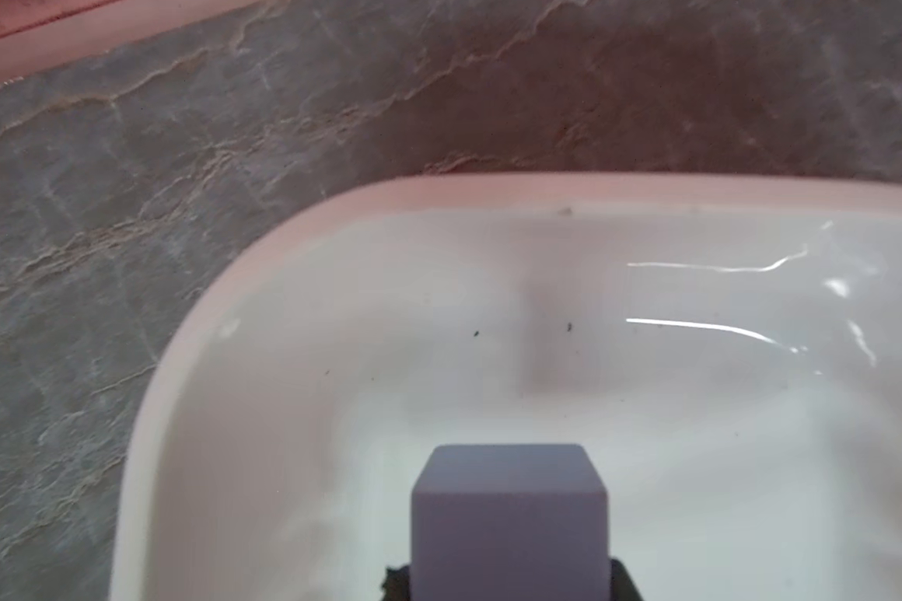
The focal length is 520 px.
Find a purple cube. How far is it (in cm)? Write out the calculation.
Position in the image: (510, 559)
Edge pixels: (410, 576), (609, 576)
Span in pixels = 609 - 410 = 199 px
True span ≈ 3.0 cm
Distance from the camera = focal length × true span / span in pixels = 520 × 3.0 / 199 = 7.8 cm
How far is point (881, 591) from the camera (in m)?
0.129
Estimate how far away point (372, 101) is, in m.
0.158
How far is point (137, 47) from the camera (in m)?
0.164
